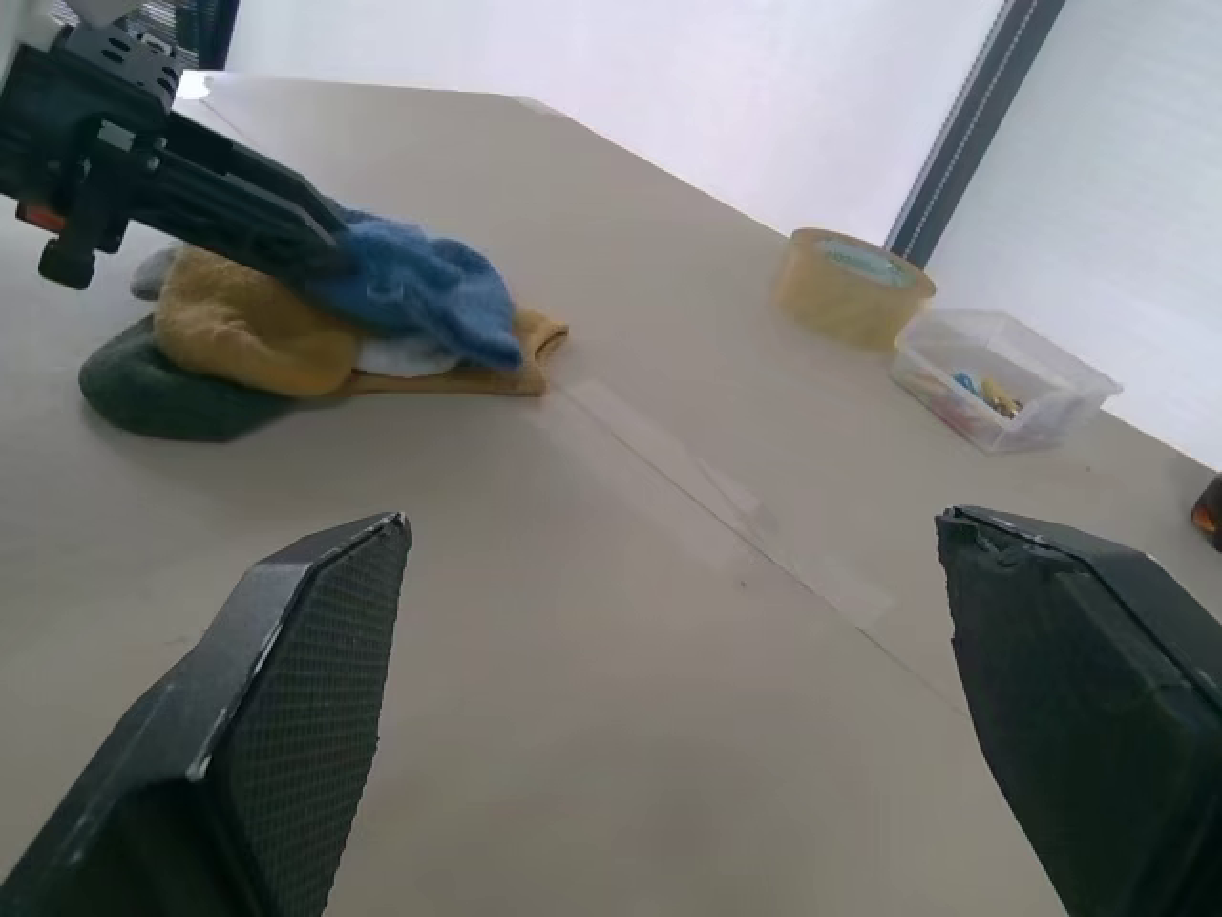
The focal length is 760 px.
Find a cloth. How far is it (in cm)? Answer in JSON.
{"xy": [134, 386], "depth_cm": 26.7}
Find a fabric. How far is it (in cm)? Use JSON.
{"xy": [413, 285], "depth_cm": 31.3}
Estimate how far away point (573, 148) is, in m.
0.784
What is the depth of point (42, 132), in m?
0.225
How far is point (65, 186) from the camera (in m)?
0.235
